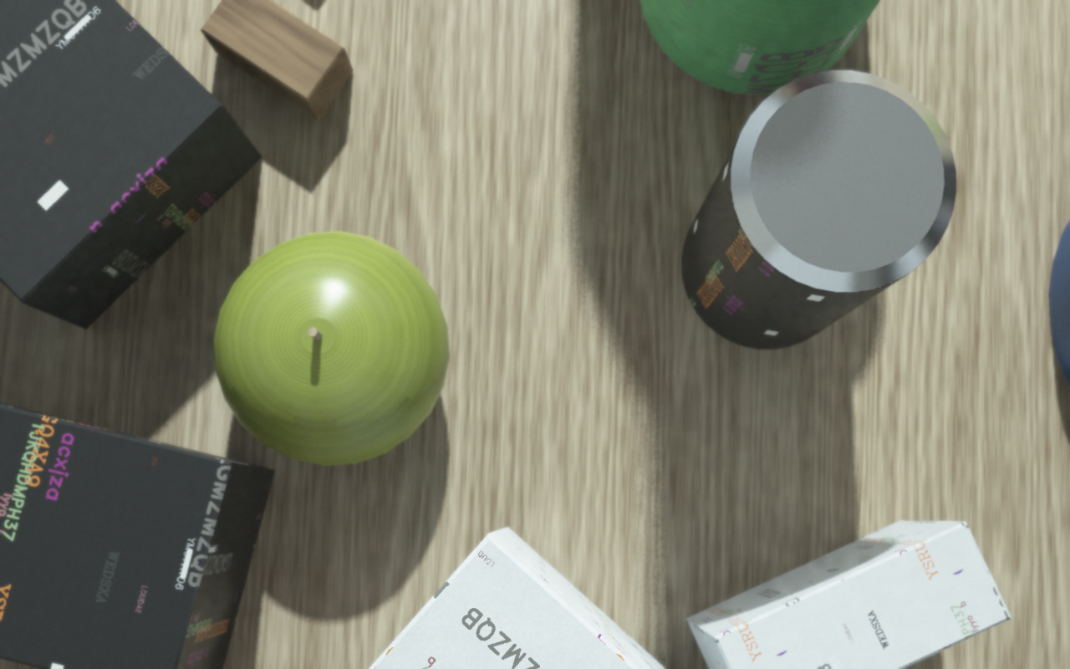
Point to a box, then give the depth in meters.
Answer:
[860,605], 0.408 meters

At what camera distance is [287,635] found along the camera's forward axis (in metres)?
0.482

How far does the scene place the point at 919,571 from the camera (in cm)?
40.9

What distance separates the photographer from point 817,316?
40.6 cm

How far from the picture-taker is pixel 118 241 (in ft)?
1.487

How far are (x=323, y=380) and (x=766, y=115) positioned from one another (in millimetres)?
144

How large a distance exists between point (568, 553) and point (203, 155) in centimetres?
16.3

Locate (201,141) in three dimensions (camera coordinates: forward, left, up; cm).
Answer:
(44.4, 9.5, 5.5)

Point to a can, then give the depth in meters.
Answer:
(817, 208), 0.361 meters

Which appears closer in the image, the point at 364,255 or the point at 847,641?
the point at 847,641

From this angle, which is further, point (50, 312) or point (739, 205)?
point (50, 312)

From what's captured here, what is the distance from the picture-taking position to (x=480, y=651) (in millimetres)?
284

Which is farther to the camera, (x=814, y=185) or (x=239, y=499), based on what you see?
(x=239, y=499)

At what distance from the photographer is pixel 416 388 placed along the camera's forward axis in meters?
0.441

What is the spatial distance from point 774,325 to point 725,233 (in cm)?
5.3

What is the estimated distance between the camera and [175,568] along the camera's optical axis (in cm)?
41.3

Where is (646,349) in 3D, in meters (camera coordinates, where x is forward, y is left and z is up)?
(0.492, -0.035, -0.005)

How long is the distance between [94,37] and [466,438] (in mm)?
163

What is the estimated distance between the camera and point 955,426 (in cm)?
48.9
